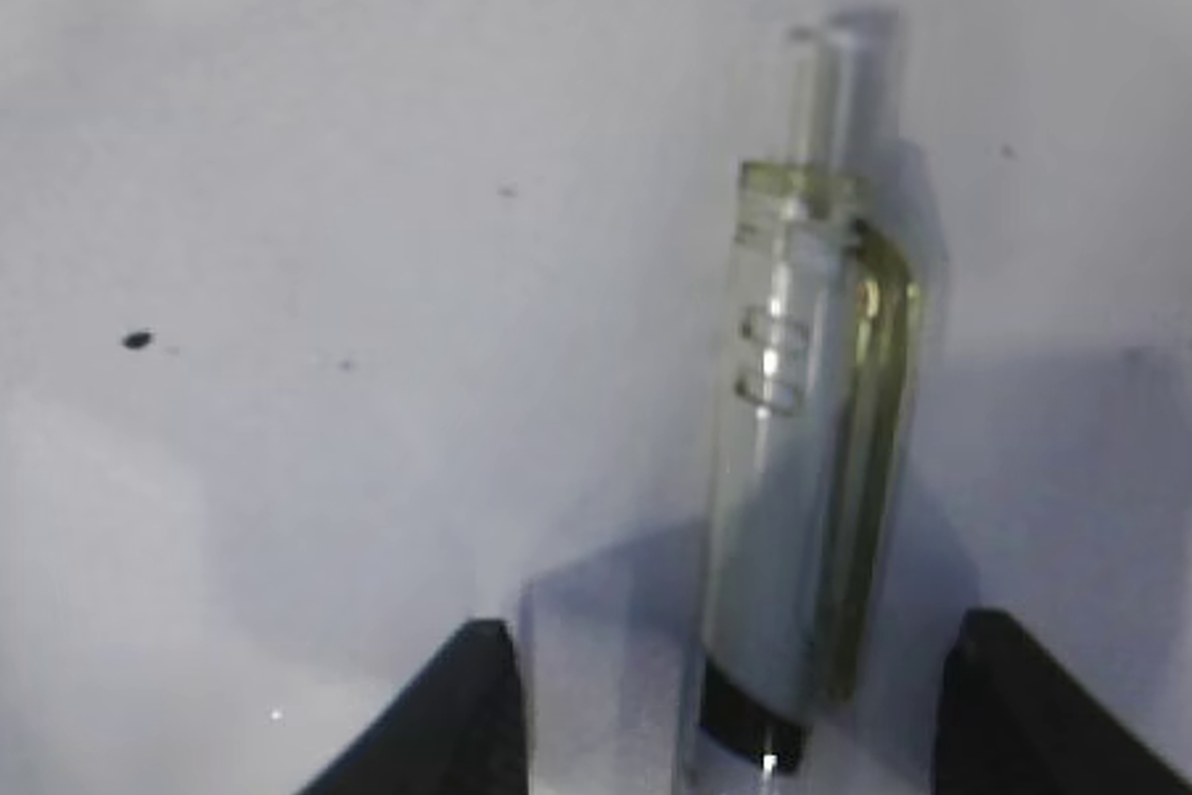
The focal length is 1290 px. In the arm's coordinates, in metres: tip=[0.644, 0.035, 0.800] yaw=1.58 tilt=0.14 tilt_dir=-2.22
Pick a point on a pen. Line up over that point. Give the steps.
Pen: pixel (783, 592)
Where the gripper would land: (722, 651)
Gap right in the image ≈ 0.006 m
Gap up in the image ≈ 0.011 m
Image right, in the arm's axes = (cos(yaw), sin(yaw)) = (cos(1.58), sin(1.58)) = (-0.009, 1.000)
Image up, in the arm's axes = (-sin(yaw), cos(yaw)) = (-1.000, -0.009)
Move = gap right × image right + gap up × image up = 0.006 × (-0.009, 1.000) + 0.011 × (-1.000, -0.009) = (-0.011, 0.006) m
Target = tip + move = (0.644, 0.035) + (-0.011, 0.006) = (0.633, 0.041) m
Distance to move = √((-0.011)² + 0.006²) = 0.013 m
Already lined up (within 0.02 m)? 0.013 < 0.02, so yes
